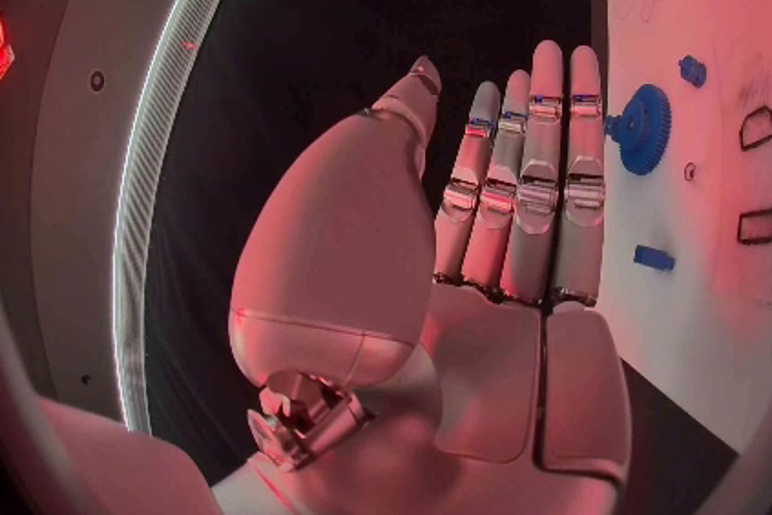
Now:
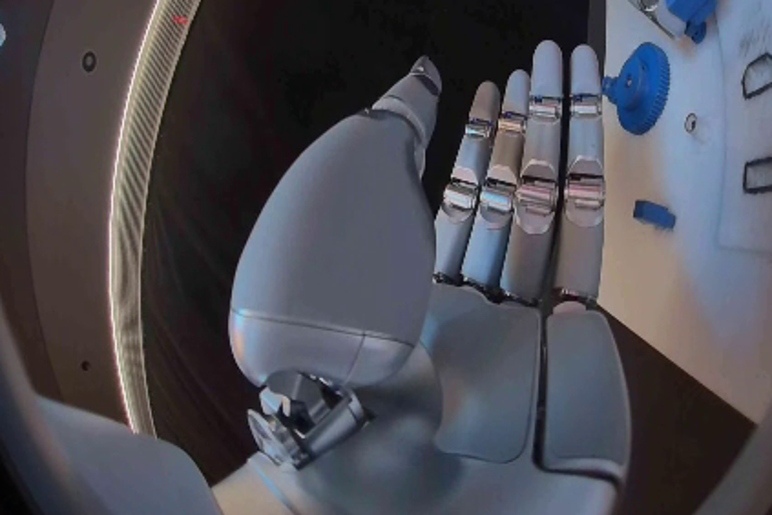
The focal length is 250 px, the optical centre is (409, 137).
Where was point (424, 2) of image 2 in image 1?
[427, 32]
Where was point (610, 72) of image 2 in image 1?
[612, 111]
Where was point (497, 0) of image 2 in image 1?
[500, 29]
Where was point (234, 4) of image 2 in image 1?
[240, 29]
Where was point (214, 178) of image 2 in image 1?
[218, 200]
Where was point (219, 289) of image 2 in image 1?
[222, 311]
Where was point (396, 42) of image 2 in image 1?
[400, 72]
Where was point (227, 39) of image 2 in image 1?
[233, 63]
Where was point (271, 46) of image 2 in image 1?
[276, 73]
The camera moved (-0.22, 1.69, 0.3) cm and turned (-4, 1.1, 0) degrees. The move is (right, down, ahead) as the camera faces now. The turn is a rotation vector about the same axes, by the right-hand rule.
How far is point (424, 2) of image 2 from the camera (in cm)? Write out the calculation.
In image 1: (427, 32)
Lens distortion: too large to triangulate
Estimated depth ≈ 62.0 cm
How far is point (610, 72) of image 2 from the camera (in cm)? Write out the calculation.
In image 1: (612, 111)
Lens distortion: too large to triangulate
Estimated depth ≈ 21.1 cm
